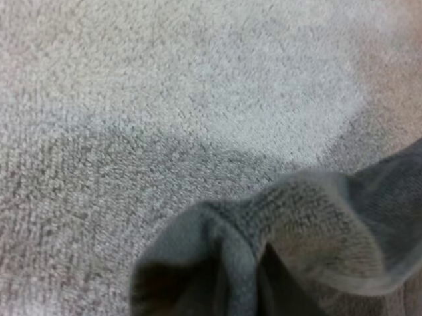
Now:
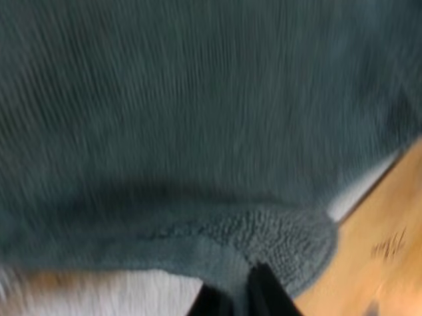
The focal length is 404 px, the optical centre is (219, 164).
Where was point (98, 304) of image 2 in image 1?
out of view
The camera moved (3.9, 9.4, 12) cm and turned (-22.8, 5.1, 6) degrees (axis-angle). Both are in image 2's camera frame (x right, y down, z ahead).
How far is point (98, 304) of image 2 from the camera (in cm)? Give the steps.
In image 1: out of view, so can't triangulate
Estimated depth ~ 10.9 cm
